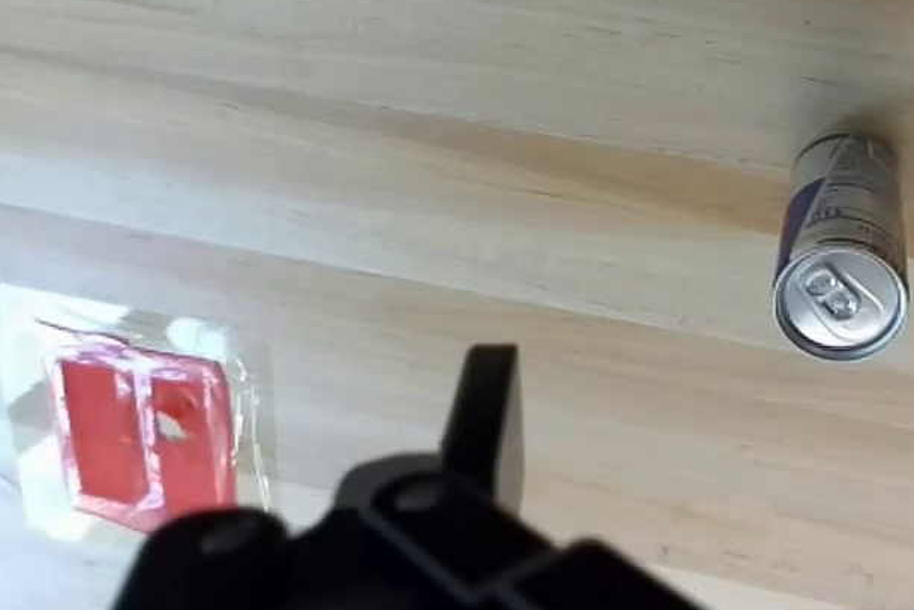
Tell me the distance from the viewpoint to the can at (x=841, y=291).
43.7 cm

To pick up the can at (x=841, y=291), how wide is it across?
5.0 cm

